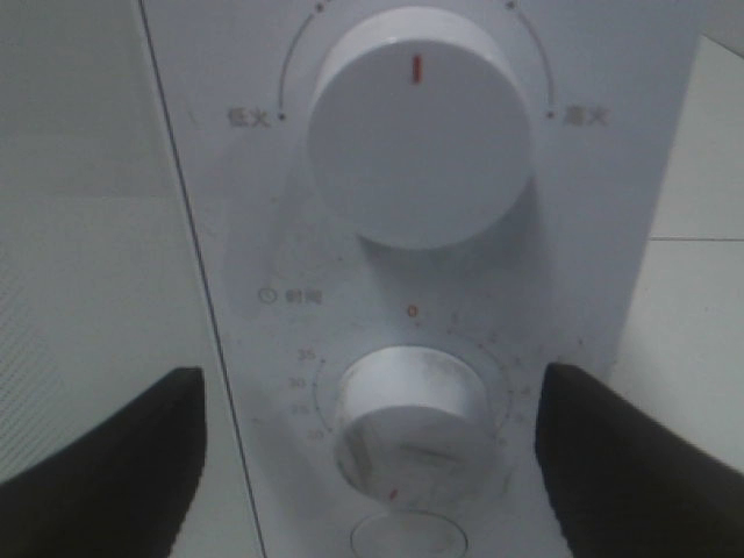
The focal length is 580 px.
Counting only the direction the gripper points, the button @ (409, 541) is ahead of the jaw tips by 3.5 cm.
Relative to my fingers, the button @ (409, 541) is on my right.
